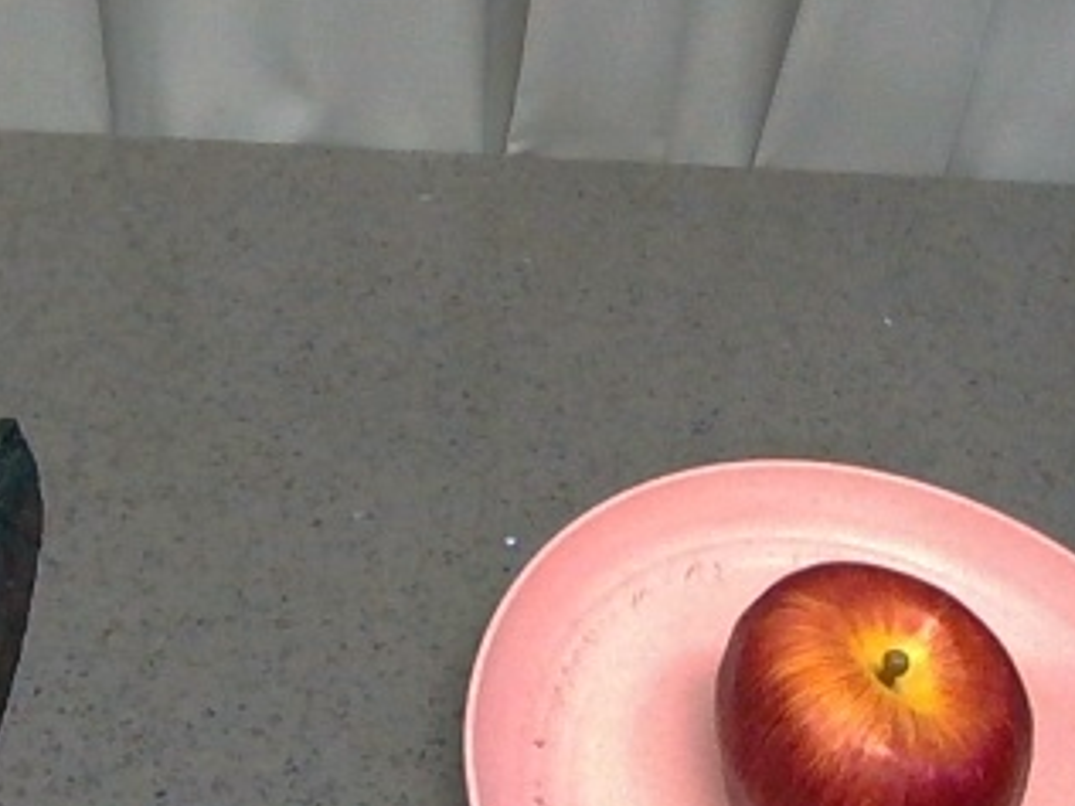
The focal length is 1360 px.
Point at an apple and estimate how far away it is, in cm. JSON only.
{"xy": [872, 715], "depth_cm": 33.4}
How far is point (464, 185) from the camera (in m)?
0.673
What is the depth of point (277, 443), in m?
0.512
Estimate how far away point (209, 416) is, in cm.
52.3
